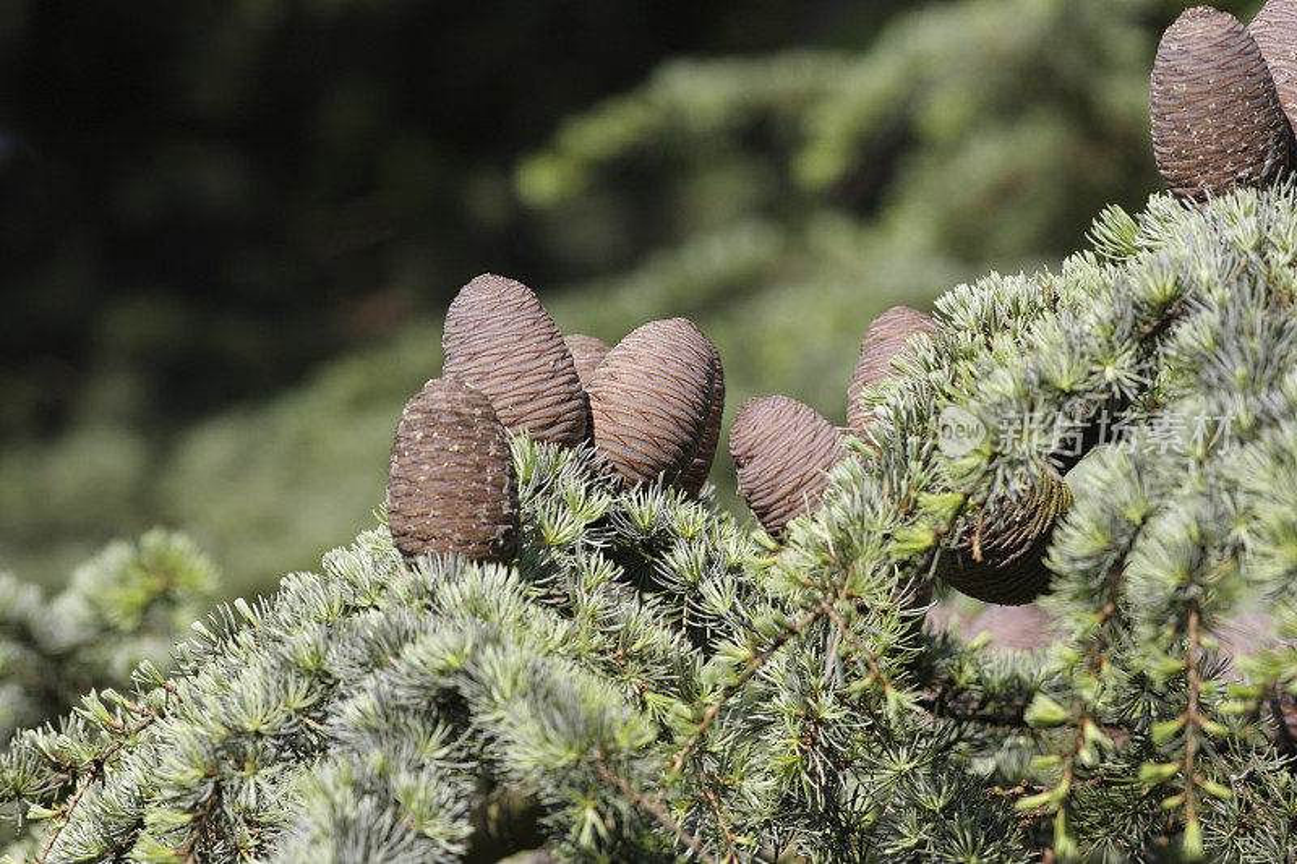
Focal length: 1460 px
1. Am I right that point (1061, 354) is closer to the camera than point (662, 365), or not?
(A) Yes (B) No
(A)
2. camera to point (1187, 561) distance pls
(A) 20.8 in (B) 5.1 in (C) 10.3 in
(A)
3. Let me know the depth of the cedar cone at pixel (453, 475).
(A) 6.8 in (B) 3.5 in (C) 25.3 in (D) 13.1 in
(C)
4. Point (1258, 284) is how far from the camera?
(A) 23.3 in (B) 5.1 in (C) 8.4 in (D) 14.0 in
(A)
